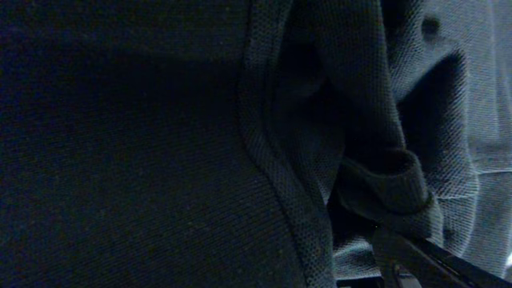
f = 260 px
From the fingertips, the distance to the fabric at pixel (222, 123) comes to 4.6 centimeters.
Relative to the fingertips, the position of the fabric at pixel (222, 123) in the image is higher.
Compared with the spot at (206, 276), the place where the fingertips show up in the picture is higher.
